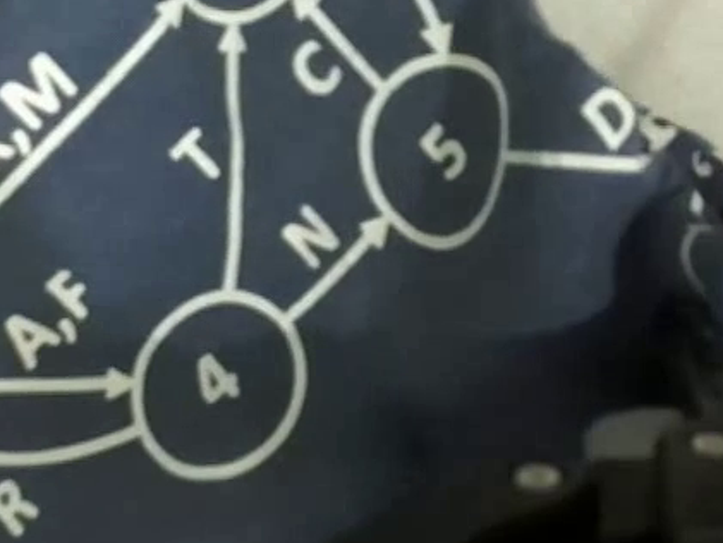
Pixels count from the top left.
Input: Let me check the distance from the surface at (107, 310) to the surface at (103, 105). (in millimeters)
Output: 30
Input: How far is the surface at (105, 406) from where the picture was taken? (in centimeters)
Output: 19.2
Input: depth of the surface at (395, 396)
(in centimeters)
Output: 19.3
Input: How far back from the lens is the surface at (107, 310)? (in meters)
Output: 0.192
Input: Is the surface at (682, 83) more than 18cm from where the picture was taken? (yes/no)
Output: yes
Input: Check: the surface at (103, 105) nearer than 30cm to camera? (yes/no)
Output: yes
